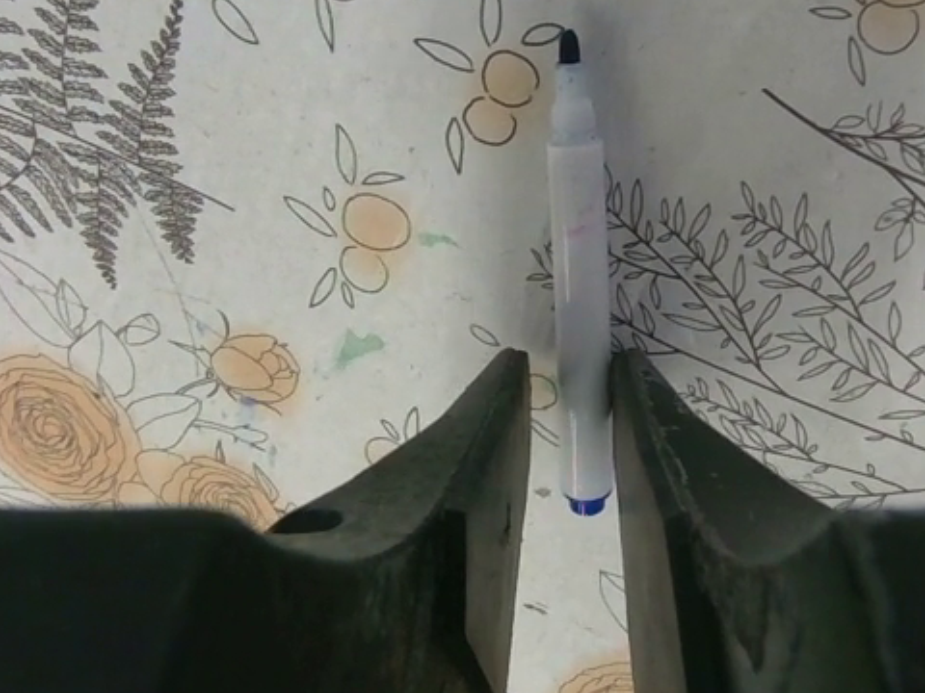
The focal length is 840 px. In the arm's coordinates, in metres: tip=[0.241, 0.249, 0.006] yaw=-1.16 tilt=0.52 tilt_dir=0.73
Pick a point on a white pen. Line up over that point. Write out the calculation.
White pen: at (579, 278)
Going straight down, the gripper lands at: (569, 367)
Gap right in the picture ≈ 0.003 m
Gap up in the picture ≈ 0.018 m
Picture right, in the arm's axes = (cos(yaw), sin(yaw)) = (cos(-1.16), sin(-1.16)) = (0.399, -0.917)
Picture up, in the arm's axes = (-sin(yaw), cos(yaw)) = (0.917, 0.399)
Move = gap right × picture right + gap up × picture up = 0.003 × (0.399, -0.917) + 0.018 × (0.917, 0.399) = (0.018, 0.004) m
Target = tip + move = (0.241, 0.249) + (0.018, 0.004) = (0.259, 0.253) m
Length of the move = √(0.018² + 0.004²) = 0.018 m
Lined up to begin with (within 0.02 m)? 0.018 < 0.02, so yes
